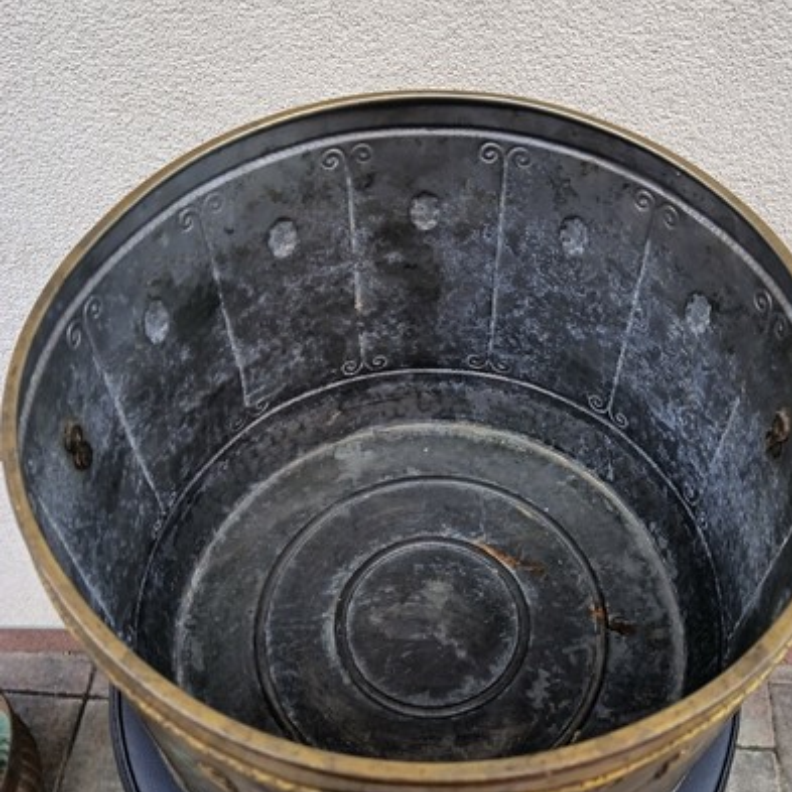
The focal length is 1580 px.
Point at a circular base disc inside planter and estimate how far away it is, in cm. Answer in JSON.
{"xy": [422, 595], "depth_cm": 104.1}
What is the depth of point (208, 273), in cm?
102.3
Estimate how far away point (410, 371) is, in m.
1.140
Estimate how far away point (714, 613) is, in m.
1.017
